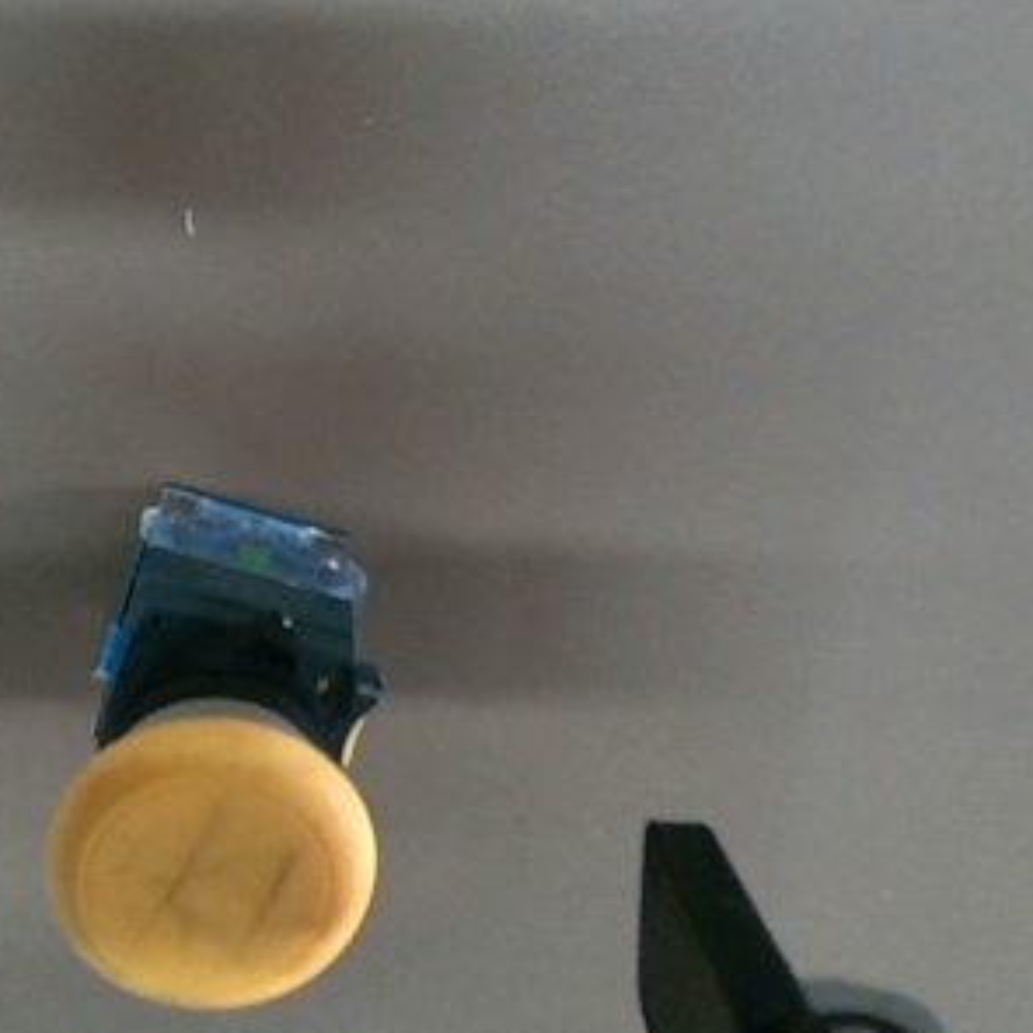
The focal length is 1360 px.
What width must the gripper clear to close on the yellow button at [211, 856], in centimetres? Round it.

4 cm wide.

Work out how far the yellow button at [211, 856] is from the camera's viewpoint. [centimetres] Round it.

Approximately 15 cm.

